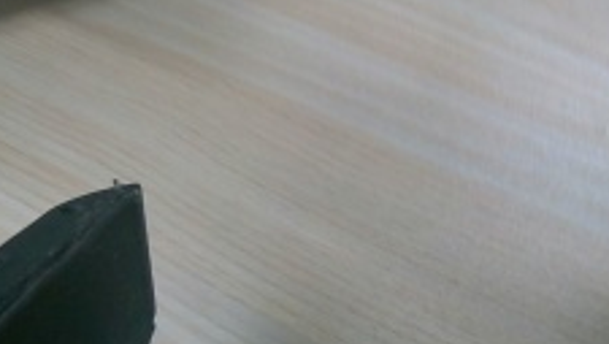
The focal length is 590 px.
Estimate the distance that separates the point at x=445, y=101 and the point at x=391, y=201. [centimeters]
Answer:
Close to 2.7 centimeters.
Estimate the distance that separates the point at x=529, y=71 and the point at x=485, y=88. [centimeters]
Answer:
Close to 1.1 centimeters.
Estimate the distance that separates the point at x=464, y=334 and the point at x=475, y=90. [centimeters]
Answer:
Close to 5.5 centimeters.
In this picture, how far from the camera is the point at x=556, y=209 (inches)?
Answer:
Somewhere near 4.6 inches.
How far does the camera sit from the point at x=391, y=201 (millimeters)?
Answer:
I'd estimate 126 millimeters.
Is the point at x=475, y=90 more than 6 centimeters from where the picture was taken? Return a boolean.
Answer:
true
